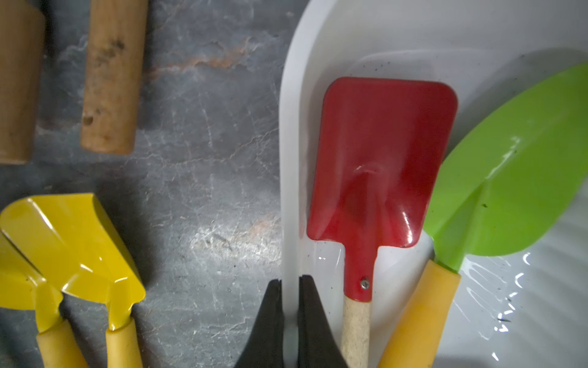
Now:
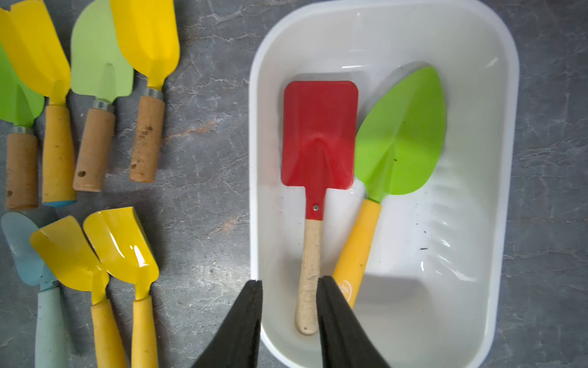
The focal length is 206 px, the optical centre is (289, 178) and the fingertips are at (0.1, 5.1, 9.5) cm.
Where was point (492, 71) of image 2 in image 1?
out of view
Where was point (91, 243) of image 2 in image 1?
[19, 250]
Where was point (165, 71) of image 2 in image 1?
out of view
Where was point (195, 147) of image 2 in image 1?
[208, 95]
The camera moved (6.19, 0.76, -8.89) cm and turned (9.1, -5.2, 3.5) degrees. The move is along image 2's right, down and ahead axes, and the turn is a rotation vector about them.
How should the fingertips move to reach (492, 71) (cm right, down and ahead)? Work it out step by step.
In image 1: out of view, so can't triangulate
Depth by eye ≈ 13.3 cm
Right of the camera ≈ 13.2 cm
Down from the camera ≈ -6.4 cm
Offset = (right, down, depth) - fingertips = (13.2, -6.4, 13.3) - (0.1, 5.1, 9.5) = (13.1, -11.5, 3.8) cm
Between the fingers? no
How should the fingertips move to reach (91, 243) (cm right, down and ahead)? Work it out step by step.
In image 1: (19, 250)
Lens distortion: small
Corrected for the turn = (19, 250) rotated by (-9.1, 5.2, -3.5) degrees = (53, 295)
Parallax in y = 295 - 243 = 52 px
Pixels from centre = 295 - 178 = 117 px
Depth = (focal length · move down - pixels from centre · move ahead) / parallax = (206 · 0.76 - 117 · (-8.89)) / 52 = (156.56 - (-1040.13)) / 52 = 1196.69 / 52 = 23.0 cm
Right of the camera ≈ -22.2 cm
Down from the camera ≈ 6.9 cm
Offset = (right, down, depth) - fingertips = (-22.2, 6.9, 23.0) - (0.1, 5.1, 9.5) = (-22.3, 1.8, 13.5) cm
Between the fingers? no
